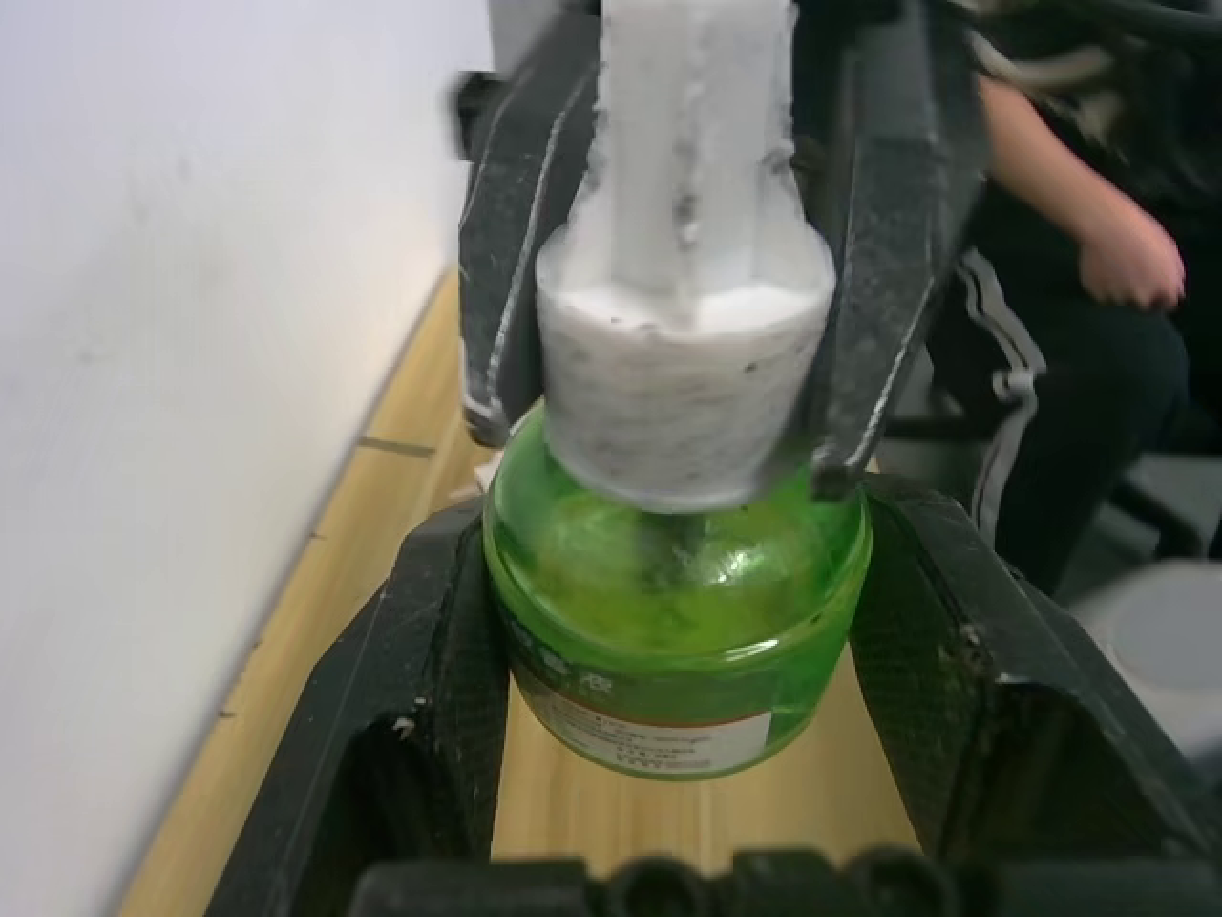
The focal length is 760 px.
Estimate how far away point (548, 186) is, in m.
0.066
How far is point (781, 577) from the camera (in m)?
0.069
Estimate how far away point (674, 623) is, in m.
0.067
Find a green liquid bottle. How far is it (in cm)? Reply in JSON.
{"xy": [676, 640], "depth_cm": 6.7}
